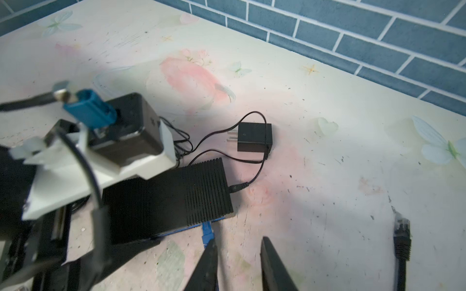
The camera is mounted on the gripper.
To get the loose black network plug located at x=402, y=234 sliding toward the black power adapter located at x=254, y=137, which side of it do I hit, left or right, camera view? right
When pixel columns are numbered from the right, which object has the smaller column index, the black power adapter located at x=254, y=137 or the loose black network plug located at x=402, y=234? the loose black network plug
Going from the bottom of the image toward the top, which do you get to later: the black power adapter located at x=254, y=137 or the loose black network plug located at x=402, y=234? the black power adapter
